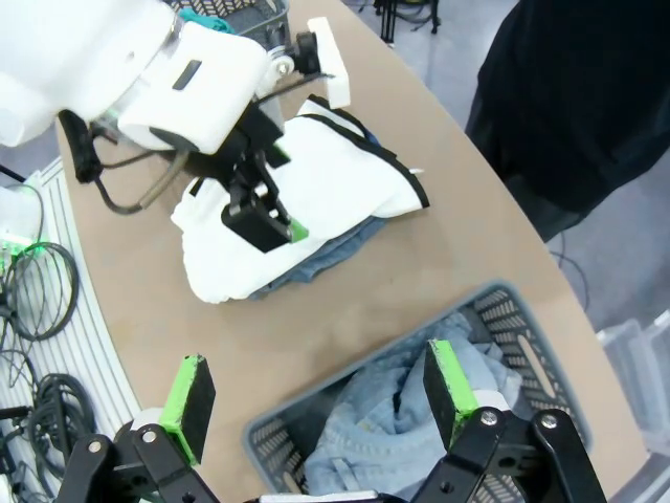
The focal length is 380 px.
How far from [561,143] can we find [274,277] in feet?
1.471

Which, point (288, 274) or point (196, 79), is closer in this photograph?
point (196, 79)

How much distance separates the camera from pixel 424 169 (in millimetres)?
505

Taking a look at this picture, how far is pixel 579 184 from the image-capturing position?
51.1cm

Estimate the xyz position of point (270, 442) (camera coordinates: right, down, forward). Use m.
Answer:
(-0.070, 0.198, 0.379)

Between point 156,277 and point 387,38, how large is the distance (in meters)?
1.426

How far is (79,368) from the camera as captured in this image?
63.5 centimetres

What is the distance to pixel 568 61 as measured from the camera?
36.5cm

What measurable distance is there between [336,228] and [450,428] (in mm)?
338

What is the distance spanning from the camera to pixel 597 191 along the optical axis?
503mm

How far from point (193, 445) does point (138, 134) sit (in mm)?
171

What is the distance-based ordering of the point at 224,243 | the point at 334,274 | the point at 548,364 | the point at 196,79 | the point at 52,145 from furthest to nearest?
the point at 52,145 > the point at 334,274 > the point at 224,243 > the point at 548,364 > the point at 196,79

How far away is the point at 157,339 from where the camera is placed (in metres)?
0.486

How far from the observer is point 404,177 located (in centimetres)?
43.0

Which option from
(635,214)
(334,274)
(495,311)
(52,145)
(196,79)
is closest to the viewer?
(196,79)

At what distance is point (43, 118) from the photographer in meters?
0.168

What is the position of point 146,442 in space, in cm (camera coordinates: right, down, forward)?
(-5.0, 4.9, 8.5)

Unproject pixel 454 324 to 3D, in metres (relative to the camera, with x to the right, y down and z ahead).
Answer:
(0.137, 0.074, 0.421)

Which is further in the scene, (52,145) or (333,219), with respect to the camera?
(52,145)

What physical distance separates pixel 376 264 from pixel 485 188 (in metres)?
0.187

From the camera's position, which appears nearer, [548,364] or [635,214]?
[548,364]

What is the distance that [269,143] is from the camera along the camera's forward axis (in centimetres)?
27.7

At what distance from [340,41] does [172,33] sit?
0.467 metres
